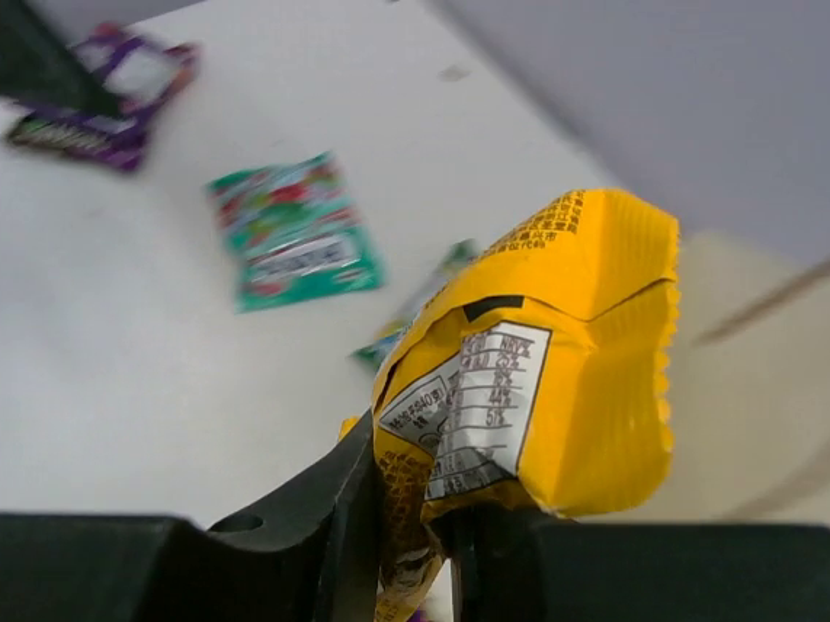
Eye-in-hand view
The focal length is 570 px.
> distance from camera to the purple packet at (141, 71)? Use a full sentence.
The purple packet at (141, 71) is at a depth of 0.67 metres.
> Set the gripper width for the teal pouch at (300, 240): how wide is it? Use a full sentence.
From the image, the width of the teal pouch at (300, 240) is estimated at 0.13 metres.
